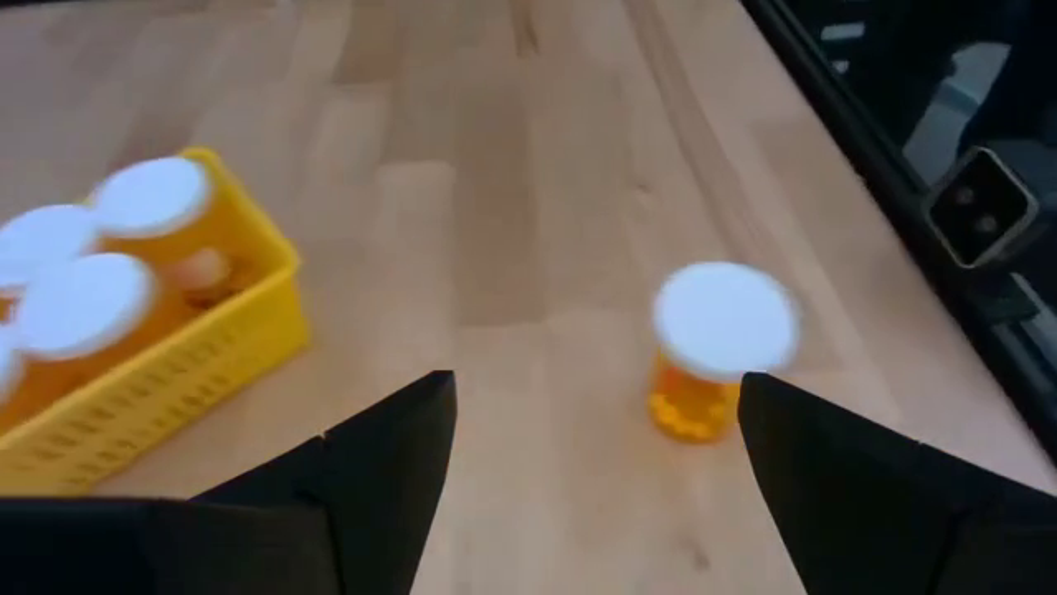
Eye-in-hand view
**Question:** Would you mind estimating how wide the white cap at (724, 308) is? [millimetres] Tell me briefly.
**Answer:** The white cap at (724, 308) is roughly 44 mm across.

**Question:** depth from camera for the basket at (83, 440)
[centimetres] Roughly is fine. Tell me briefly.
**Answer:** The basket at (83, 440) sits 19 cm from the camera.

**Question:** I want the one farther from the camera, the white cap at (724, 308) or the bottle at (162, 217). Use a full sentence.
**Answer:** Given the white cap at (724, 308) and the bottle at (162, 217), the farther one from the lens is the bottle.

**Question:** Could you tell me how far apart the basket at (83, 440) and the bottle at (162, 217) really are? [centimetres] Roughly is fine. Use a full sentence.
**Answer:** The distance from the basket at (83, 440) to the bottle at (162, 217) is 9 cm.

